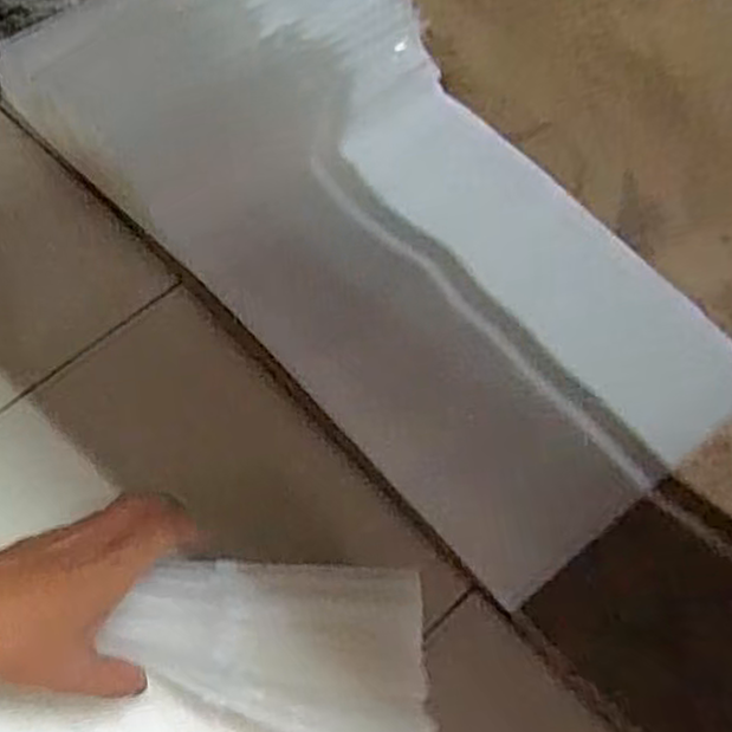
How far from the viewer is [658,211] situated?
734 mm

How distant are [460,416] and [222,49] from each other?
12.88 inches

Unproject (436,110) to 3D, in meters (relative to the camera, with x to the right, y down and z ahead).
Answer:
(0.044, -0.184, 0.679)

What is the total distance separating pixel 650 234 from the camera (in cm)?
71.6

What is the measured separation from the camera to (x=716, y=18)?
2.868ft

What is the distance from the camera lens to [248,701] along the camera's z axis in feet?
1.425

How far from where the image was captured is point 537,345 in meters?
0.624

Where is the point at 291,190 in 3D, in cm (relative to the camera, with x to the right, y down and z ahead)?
(-5.9, -12.6, 64.5)

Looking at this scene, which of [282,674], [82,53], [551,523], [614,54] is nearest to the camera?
[282,674]

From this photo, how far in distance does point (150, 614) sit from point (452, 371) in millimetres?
257

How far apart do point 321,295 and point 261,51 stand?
0.189 metres

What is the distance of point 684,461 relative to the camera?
0.607 metres

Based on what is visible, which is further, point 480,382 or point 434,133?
point 434,133

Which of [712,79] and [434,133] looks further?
[712,79]

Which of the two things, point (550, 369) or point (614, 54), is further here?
point (614, 54)

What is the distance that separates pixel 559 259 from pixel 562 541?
20.4 cm

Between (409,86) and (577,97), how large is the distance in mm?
176

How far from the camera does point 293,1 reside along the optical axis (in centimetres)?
69.1

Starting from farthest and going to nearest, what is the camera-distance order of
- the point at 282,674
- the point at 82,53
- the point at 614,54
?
the point at 614,54 > the point at 82,53 > the point at 282,674

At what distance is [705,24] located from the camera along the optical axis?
0.864 metres

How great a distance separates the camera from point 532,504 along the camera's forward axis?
569mm

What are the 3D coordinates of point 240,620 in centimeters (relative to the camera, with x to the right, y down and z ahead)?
(-6.8, 13.8, 45.3)

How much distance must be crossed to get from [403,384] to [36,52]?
37.6 centimetres
